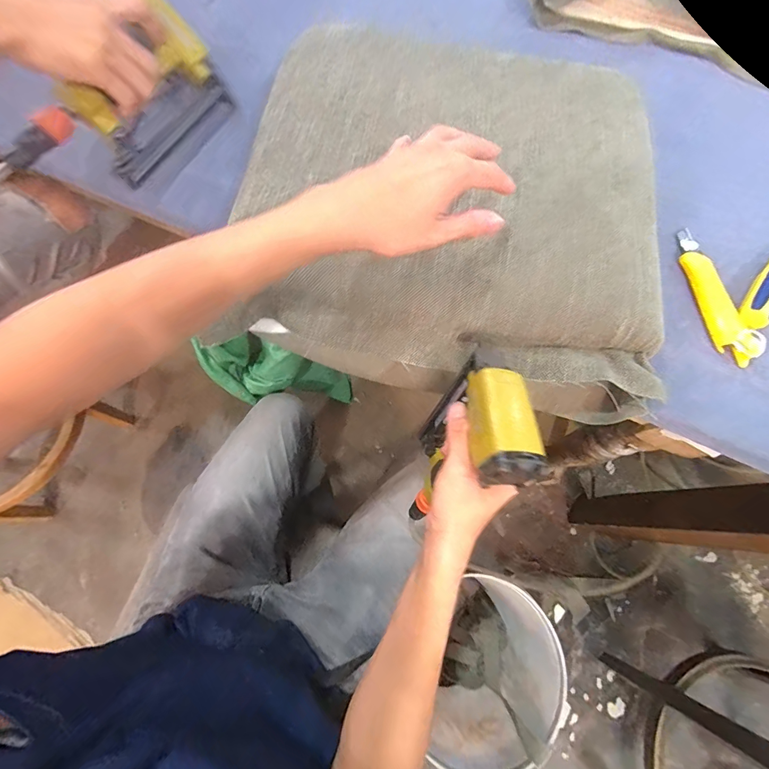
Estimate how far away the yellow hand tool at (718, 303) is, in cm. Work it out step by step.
Edge pixels: (685, 229), (742, 368)
Actual size parallel to the image plane ≈ 16.8 cm
Size in pixels = sqrt((742 - 685)^2 + (368 - 229)^2) = 150 px
Focal length ≈ 390 px
Depth = focal length * actual size / size in pixels = 390 * 16.8 / 150 = 43.7 cm
